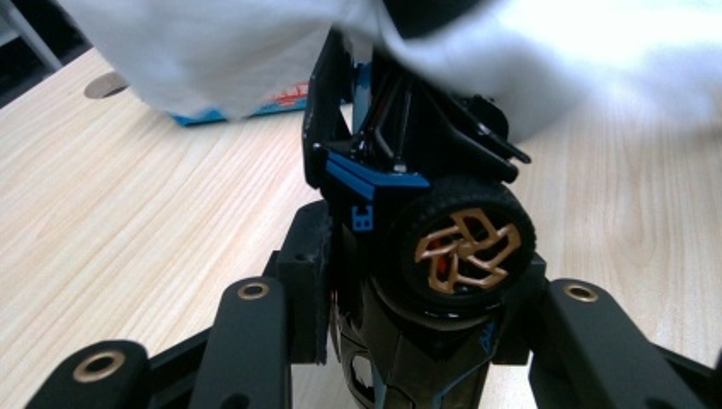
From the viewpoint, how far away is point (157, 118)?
31.6cm

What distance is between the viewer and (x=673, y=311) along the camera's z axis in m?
0.174

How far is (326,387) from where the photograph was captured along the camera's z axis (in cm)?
16.9

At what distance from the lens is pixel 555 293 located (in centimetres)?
6.9

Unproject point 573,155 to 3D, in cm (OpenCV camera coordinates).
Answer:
(13.8, -3.2, 24.0)

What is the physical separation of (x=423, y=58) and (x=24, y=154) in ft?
1.226

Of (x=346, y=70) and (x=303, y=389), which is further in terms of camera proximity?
(x=303, y=389)

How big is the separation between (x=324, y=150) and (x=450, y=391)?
61 millimetres

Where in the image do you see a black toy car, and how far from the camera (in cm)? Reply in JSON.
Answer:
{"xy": [426, 256], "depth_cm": 6.6}

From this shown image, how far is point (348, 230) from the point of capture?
77 mm

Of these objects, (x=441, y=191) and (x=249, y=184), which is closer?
(x=441, y=191)

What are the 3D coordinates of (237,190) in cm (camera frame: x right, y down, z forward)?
(-8.5, -1.0, 25.3)

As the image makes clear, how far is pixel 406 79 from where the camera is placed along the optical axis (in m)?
0.069

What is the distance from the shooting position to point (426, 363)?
0.255 ft

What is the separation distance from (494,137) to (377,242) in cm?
3.0

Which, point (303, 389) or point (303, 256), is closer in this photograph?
point (303, 256)

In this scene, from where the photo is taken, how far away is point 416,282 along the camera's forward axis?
0.221 feet
